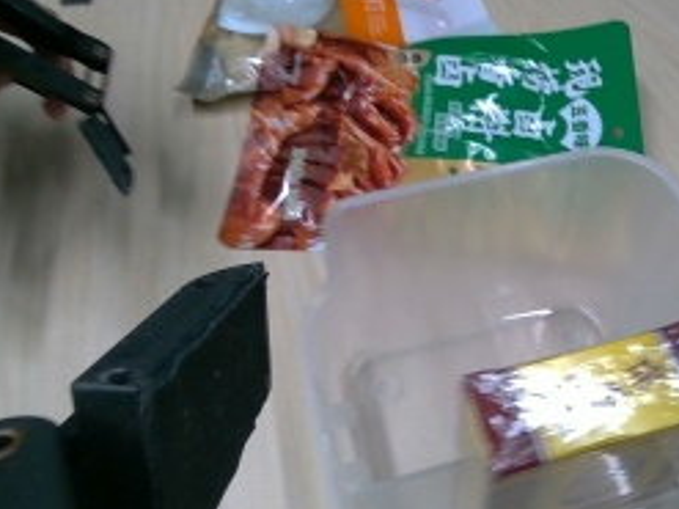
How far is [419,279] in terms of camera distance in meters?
0.247

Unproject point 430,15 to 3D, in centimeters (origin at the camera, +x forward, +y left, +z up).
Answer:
(40.7, -6.3, 16.5)

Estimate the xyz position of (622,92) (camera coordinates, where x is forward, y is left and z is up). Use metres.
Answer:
(0.328, -0.165, 0.095)

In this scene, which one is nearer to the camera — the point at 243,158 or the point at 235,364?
the point at 235,364

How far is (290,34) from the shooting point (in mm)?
391

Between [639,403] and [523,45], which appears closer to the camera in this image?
[639,403]

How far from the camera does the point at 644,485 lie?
149 millimetres

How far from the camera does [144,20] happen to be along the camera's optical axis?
1.552ft

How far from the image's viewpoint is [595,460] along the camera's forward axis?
0.123 m

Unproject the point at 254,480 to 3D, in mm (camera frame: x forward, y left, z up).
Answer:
(251, 33, -92)

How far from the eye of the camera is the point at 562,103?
1.107 ft

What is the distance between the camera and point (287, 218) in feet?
1.087

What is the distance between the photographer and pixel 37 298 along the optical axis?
32.5cm

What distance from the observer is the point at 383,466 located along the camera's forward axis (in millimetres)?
243

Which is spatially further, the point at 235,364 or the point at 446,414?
the point at 446,414

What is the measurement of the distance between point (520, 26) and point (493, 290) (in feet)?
0.837

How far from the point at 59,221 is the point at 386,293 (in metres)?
0.204

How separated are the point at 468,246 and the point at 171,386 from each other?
0.184 m

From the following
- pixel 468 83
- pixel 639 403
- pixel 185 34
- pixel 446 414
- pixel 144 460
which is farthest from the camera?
pixel 185 34

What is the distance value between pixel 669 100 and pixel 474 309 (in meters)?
0.218

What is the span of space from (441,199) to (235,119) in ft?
0.693

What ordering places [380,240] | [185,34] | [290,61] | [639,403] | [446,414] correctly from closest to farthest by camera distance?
[639,403] → [380,240] → [446,414] → [290,61] → [185,34]

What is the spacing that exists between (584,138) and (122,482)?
0.316 m
